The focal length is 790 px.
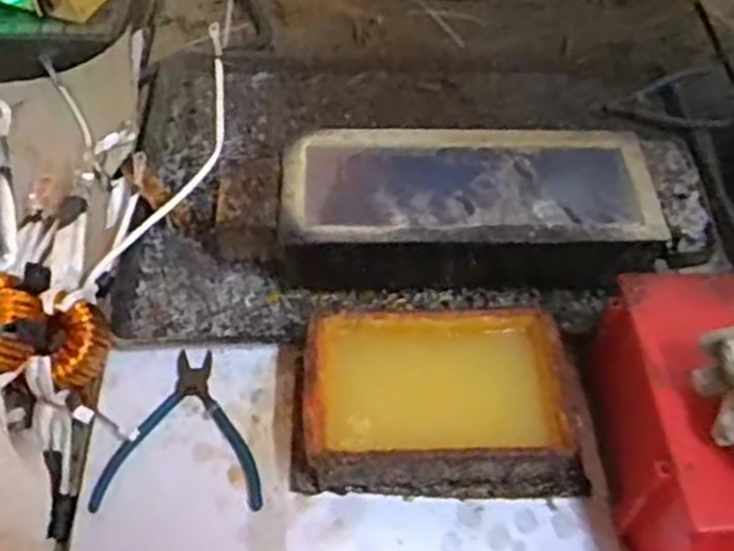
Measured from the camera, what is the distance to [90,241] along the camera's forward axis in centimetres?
78.3

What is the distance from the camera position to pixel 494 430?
754mm

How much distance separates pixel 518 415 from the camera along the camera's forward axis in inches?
29.09

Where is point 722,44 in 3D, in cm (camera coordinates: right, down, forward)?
(51.6, -33.5, 109.7)

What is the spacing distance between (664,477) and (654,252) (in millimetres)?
252

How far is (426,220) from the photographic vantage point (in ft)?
2.285

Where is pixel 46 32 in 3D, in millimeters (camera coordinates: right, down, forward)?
(-367, -281, 922)

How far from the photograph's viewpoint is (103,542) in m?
0.592

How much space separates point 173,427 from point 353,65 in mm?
512

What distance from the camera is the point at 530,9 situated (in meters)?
1.099

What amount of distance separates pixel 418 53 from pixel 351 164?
323 mm

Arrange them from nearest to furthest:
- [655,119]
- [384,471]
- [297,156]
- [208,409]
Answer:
1. [384,471]
2. [208,409]
3. [297,156]
4. [655,119]

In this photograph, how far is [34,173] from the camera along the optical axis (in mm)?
859

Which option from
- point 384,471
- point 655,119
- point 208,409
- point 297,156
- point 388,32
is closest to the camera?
point 384,471

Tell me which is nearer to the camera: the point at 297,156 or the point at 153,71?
the point at 297,156

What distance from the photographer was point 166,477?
24.56 inches

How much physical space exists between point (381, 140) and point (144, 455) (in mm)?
353

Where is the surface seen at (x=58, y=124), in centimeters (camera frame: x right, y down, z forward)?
(-33.5, -16.6, 87.8)

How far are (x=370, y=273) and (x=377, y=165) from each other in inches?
4.13

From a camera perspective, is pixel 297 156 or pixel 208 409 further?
pixel 297 156

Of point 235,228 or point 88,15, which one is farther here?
point 88,15

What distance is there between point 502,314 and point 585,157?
0.207 metres

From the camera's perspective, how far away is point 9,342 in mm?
600
